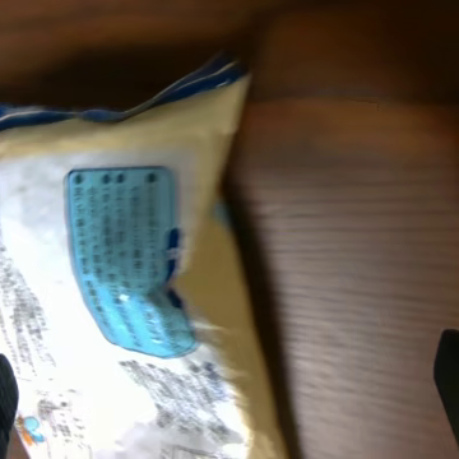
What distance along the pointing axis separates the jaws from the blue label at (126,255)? Around 3.3 centimetres.
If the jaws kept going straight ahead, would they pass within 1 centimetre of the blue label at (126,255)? No.
